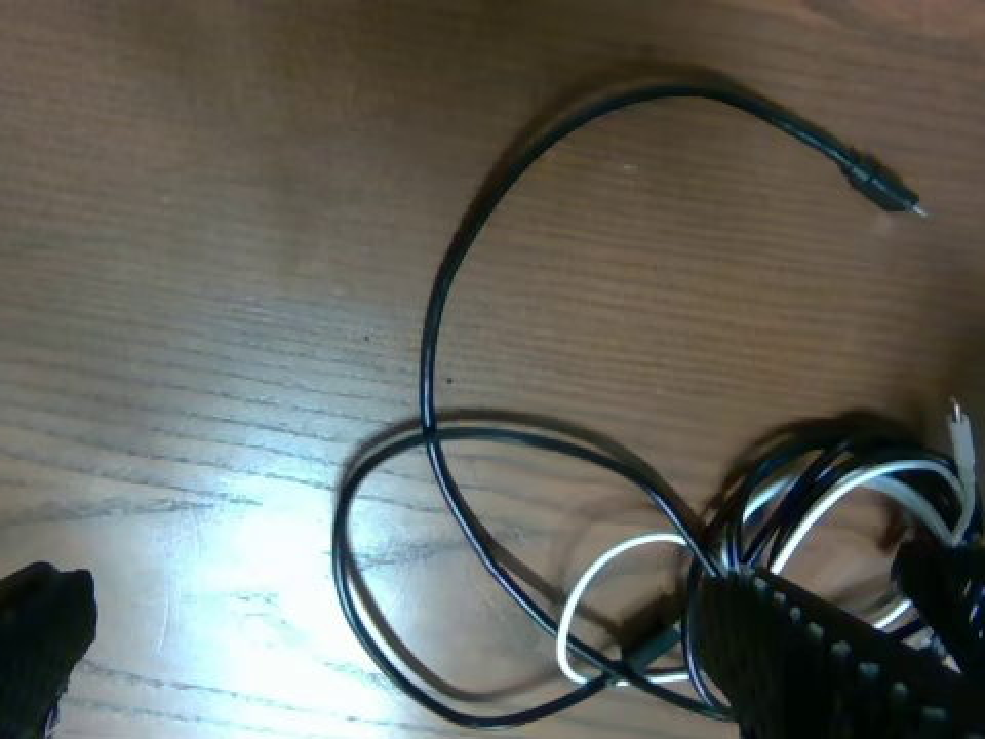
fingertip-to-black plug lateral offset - Right: 16 cm
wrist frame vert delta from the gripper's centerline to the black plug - Up: 3 cm
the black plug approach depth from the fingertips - 15 cm
